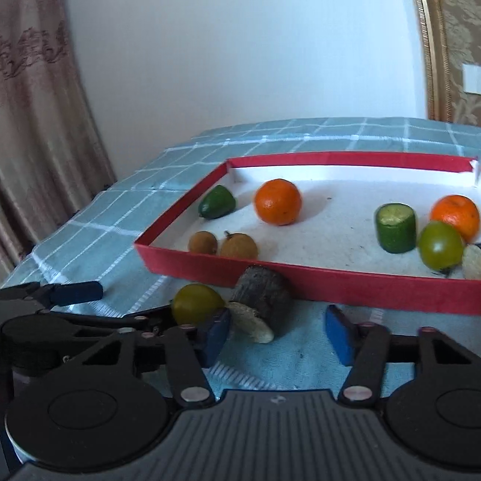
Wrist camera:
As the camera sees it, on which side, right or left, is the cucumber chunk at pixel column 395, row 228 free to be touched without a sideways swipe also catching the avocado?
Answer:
right
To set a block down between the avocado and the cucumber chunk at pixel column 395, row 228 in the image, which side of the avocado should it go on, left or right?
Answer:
right
